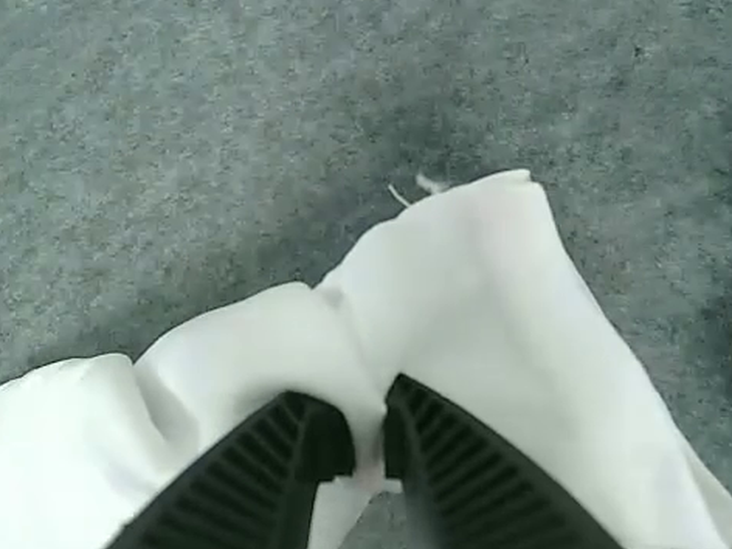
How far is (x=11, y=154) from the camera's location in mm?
342

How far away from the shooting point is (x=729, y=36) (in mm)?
312

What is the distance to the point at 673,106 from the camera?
30.6 cm

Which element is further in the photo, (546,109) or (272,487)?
(546,109)

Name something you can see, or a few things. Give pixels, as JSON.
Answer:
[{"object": "white shirt", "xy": [498, 315]}]

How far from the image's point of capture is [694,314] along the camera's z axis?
28.3cm

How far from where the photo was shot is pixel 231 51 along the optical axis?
1.120 ft

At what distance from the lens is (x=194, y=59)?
1.124 feet

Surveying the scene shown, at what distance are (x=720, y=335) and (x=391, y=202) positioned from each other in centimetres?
14.9

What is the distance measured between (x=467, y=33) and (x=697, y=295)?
0.158 metres

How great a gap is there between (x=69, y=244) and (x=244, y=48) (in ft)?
0.401

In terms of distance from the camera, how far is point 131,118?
0.339m

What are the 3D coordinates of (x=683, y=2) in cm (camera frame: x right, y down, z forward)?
(14.8, -12.7, 32.0)

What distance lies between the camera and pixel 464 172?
0.312 metres

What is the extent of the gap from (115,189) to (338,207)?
0.343ft

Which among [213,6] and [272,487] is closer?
[272,487]

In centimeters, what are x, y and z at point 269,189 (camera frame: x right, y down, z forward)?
(-4.4, -3.8, 32.1)

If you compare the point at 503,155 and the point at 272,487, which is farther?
the point at 503,155
